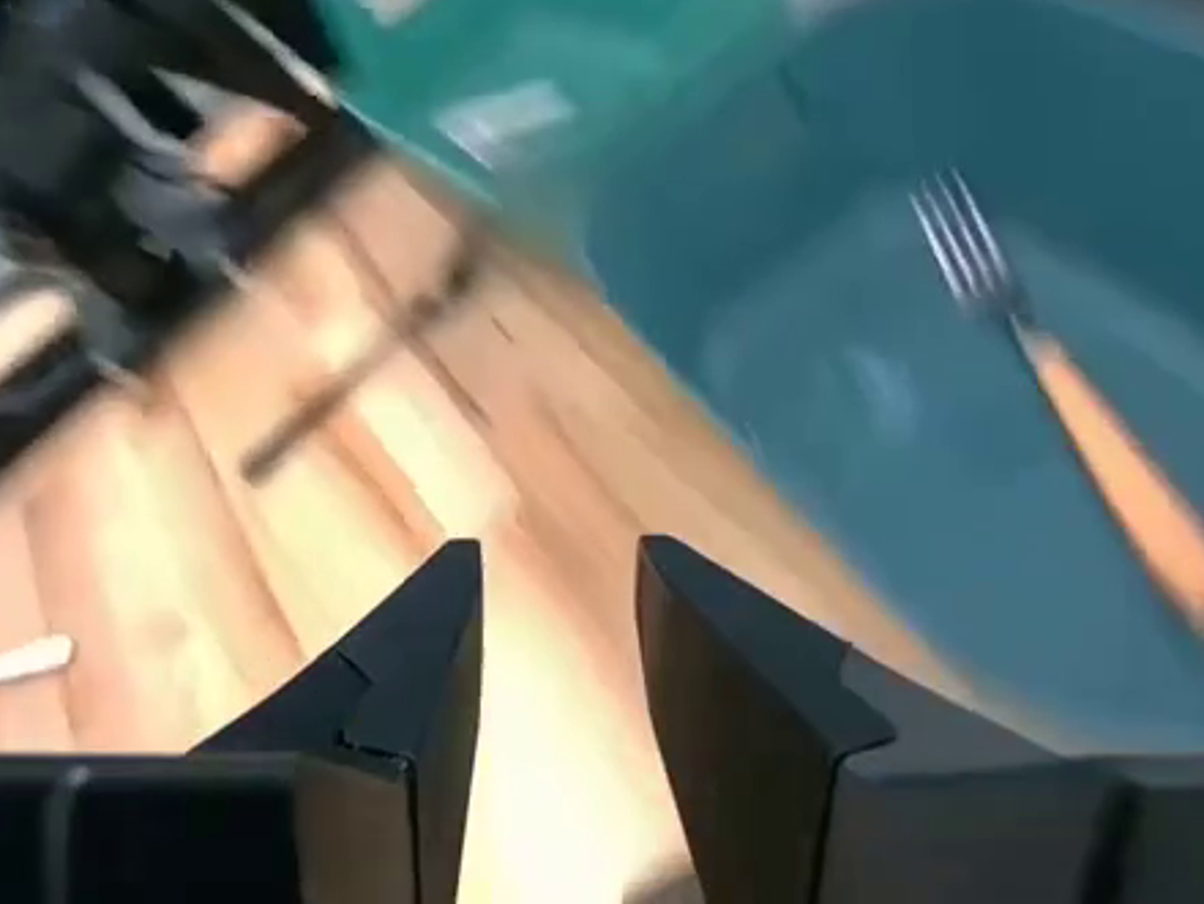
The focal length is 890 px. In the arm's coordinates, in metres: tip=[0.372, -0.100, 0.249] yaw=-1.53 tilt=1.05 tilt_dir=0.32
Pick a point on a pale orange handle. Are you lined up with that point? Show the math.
Pale orange handle: pixel (1191, 563)
Spot straight below the gripper: (849, 875)
Offset right in the picture ≈ 0.130 m
Offset up in the picture ≈ 0.084 m
Picture right, in the arm's axes = (cos(yaw), sin(yaw)) = (cos(-1.53), sin(-1.53)) = (0.041, -0.999)
Picture up, in the arm's axes = (-sin(yaw), cos(yaw)) = (0.999, 0.041)
Move = offset right × picture right + offset up × picture up = 0.130 × (0.041, -0.999) + 0.084 × (0.999, 0.041) = (0.089, -0.126) m
New position = tip + move = (0.372, -0.100) + (0.089, -0.126) = (0.461, -0.226) m
Length of the move = √(0.089² + (-0.126)²) = 0.154 m
Lined up (within 0.02 m)? 0.154 ≥ 0.02, so no
